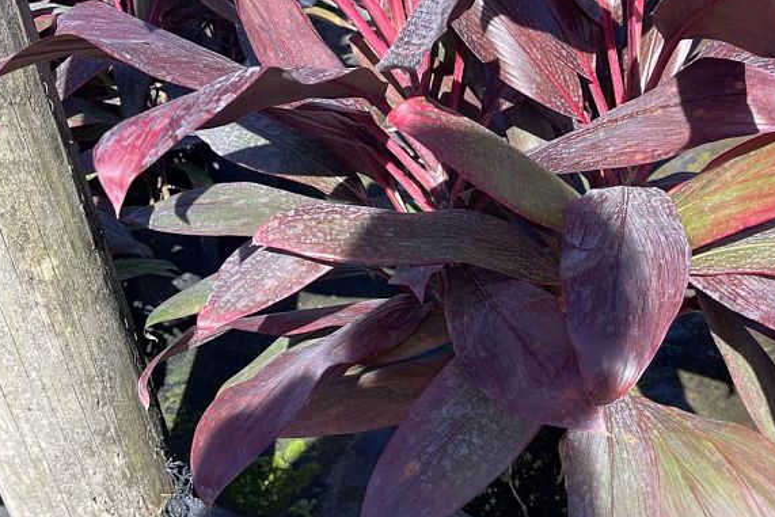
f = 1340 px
**Question:** How far away from the viewer does the purple leaf at <407, 239> sit? Measure in centimetres. Number only.
**Answer:** 98.1

**Question:** How far away from the viewer does pixel <482, 447> sit? Measure in centimetres. Number only.
**Answer:** 101.4

**Question:** How far away from the viewer does pixel <756, 269> sit? Measure in centimetres. Number only.
**Answer:** 104.5

**Question:** How far away from the viewer does pixel <118, 383> sit? Measure in centimetres. Number only.
**Answer:** 123.9

**Question:** How far away from the viewer does pixel <492, 360> sit? Measure in centimetres. Number only.
**Answer:** 97.2

**Question:** Could you work out the distance between pixel <118, 383> and the purple leaf at <407, 239>? Measure in centimetres. Number only.
**Answer:** 41.4

**Question:** Based on this photo, what's the distance between pixel <756, 269> and pixel <492, 360>? Measure in centimetres. Number only.
**Answer:** 22.6

